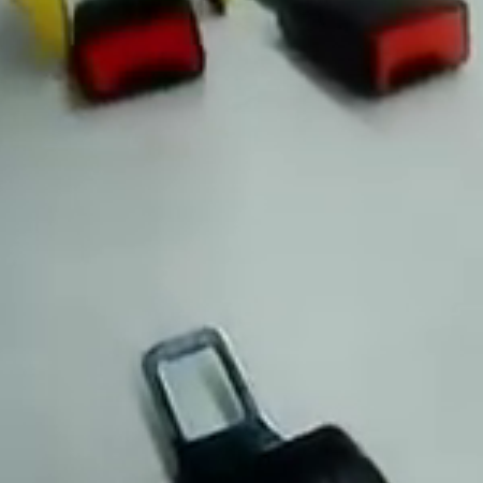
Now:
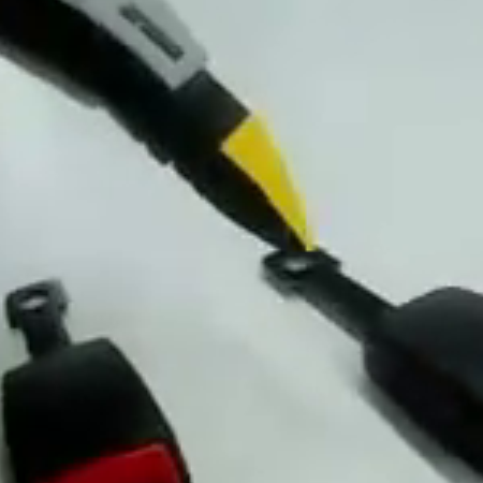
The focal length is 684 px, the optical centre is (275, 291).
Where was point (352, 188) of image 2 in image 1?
out of view
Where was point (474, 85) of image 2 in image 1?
out of view
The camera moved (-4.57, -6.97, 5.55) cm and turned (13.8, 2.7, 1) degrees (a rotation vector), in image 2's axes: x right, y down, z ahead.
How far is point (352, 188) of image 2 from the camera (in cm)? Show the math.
In image 1: out of view, so can't triangulate
Depth by eye ≈ 37.9 cm
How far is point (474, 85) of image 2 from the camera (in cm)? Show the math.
In image 1: out of view, so can't triangulate
Depth by eye ≈ 51.8 cm
